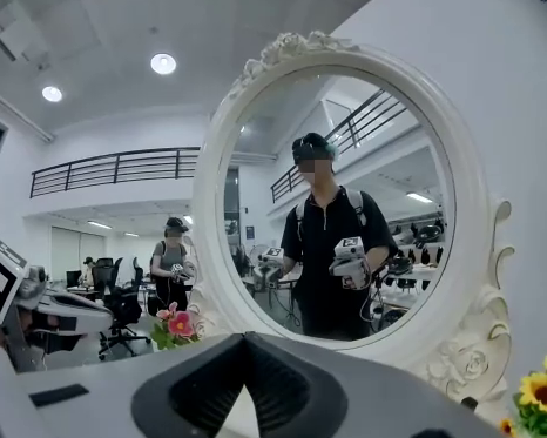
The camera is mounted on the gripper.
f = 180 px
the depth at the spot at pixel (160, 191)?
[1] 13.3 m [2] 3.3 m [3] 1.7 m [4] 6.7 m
2
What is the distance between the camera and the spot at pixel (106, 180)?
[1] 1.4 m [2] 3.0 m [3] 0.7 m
2
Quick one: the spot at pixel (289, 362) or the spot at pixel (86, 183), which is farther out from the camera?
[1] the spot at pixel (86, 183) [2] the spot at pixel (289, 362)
1
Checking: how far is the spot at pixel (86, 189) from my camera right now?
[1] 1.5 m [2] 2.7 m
2
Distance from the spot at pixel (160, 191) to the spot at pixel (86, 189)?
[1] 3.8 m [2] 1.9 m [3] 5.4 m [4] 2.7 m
2
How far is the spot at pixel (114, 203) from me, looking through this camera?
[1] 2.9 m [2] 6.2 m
1
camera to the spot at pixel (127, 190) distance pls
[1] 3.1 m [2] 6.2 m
1
